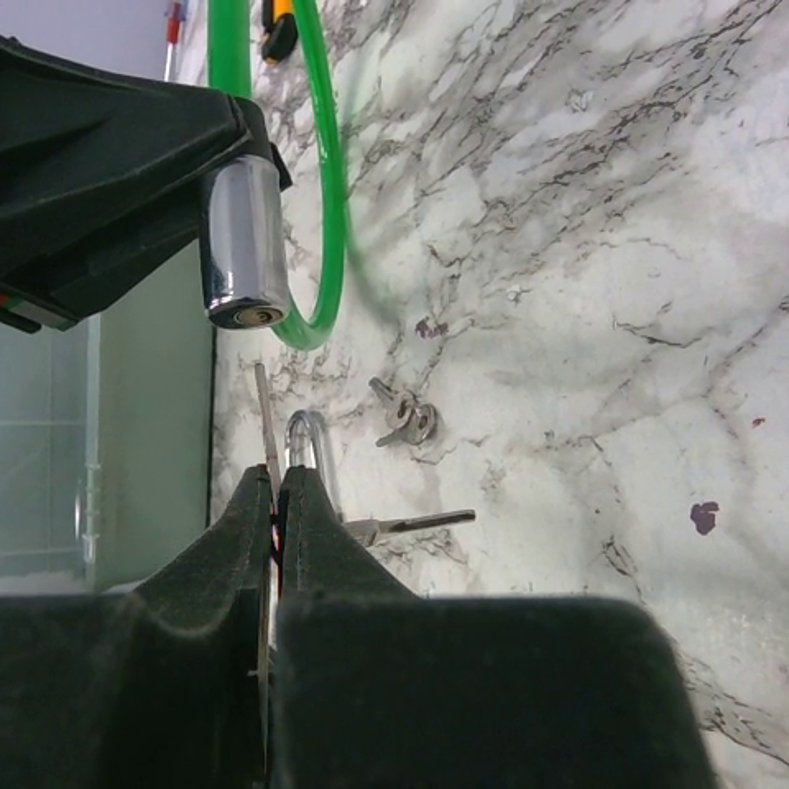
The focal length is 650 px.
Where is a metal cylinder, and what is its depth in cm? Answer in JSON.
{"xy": [242, 237], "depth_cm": 15.8}
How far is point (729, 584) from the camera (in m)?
0.17
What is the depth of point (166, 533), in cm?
59.2
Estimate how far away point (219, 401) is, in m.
0.60
